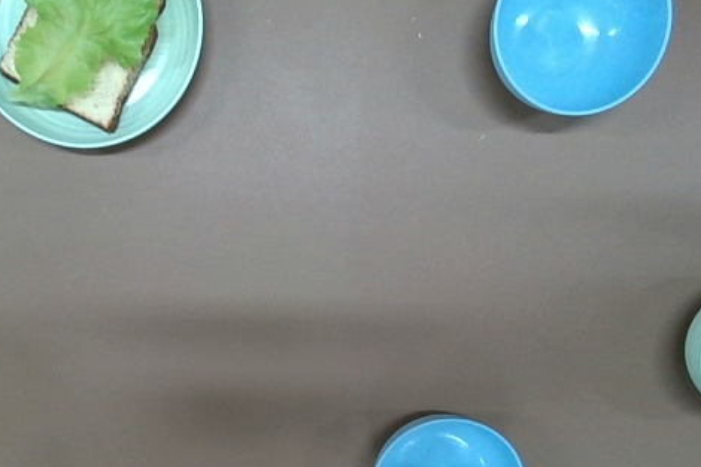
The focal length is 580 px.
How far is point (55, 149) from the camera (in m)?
0.51
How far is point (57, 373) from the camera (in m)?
0.55
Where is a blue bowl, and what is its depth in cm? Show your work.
Position in the image: (582, 21)
Edge pixels: (491, 26), (670, 26)
Span in pixels = 670 - 491 = 179 px
True span ≈ 13.2 cm
Depth = focal length * true span / span in pixels = 580 * 13.2 / 179 = 42.8 cm
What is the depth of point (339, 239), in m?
0.52
